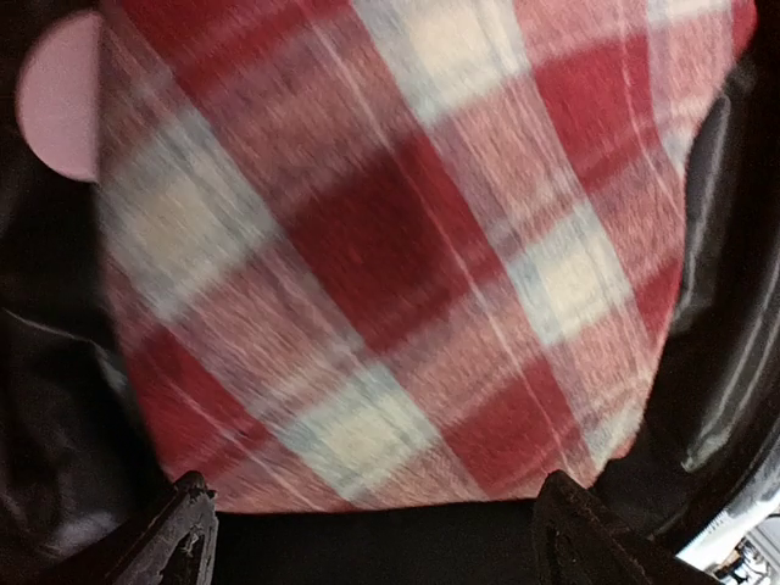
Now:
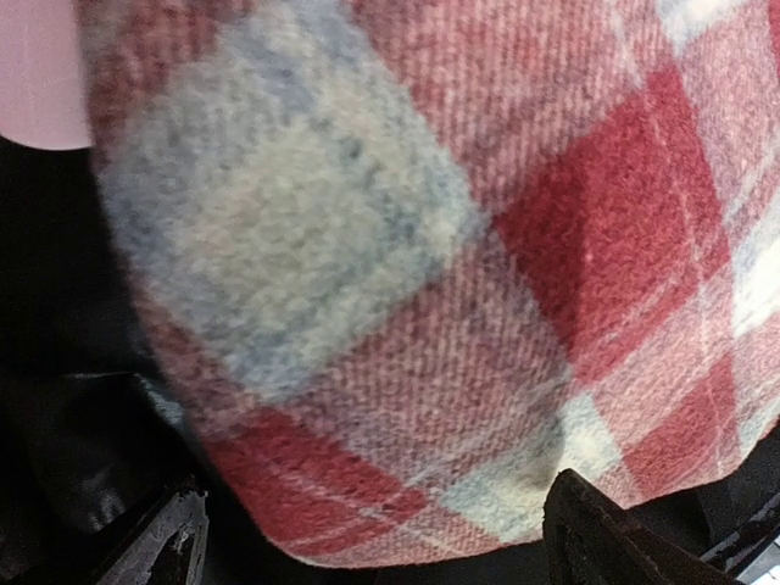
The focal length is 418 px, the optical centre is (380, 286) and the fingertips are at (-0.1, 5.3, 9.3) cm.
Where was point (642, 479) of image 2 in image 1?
[472, 465]
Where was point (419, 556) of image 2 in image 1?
[275, 497]
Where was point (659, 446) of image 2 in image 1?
[482, 435]
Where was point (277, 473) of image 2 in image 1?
[164, 383]
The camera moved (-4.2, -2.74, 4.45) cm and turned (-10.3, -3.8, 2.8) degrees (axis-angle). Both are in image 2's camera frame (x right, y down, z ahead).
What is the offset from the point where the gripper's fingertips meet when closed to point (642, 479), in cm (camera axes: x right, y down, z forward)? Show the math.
In image 1: (472, 465)
Lens distortion: too large to triangulate
Depth by eye ≈ 10.8 cm
Right of the camera ≈ 8.6 cm
Down from the camera ≈ 6.3 cm
From the fingertips = (right, down, depth) − fingertips = (8.6, 6.3, 10.8) − (-0.1, 5.3, 9.3) = (8.7, 1.0, 1.5) cm
Between the fingers? no
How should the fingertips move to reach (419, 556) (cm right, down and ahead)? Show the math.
In image 1: (275, 497)
Lens distortion: too large to triangulate
Depth by eye ≈ 9.9 cm
Right of the camera ≈ 1.1 cm
Down from the camera ≈ 7.5 cm
From the fingertips = (right, down, depth) − fingertips = (1.1, 7.5, 9.9) − (-0.1, 5.3, 9.3) = (1.2, 2.2, 0.6) cm
Between the fingers? no
